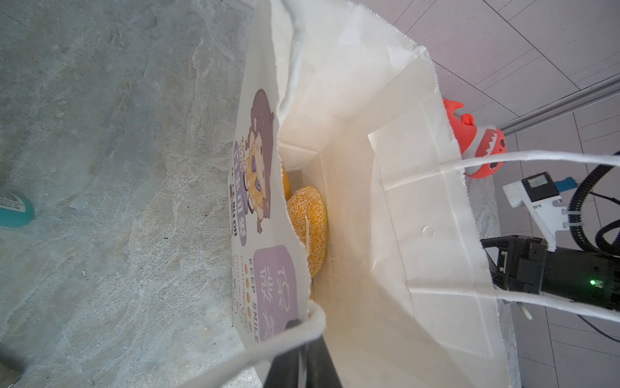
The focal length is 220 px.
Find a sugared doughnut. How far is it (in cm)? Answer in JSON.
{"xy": [304, 205], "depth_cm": 28.9}
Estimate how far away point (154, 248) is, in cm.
28.6
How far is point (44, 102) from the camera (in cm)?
26.5
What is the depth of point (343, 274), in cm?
27.1
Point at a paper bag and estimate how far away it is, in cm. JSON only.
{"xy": [362, 131], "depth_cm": 22.4}
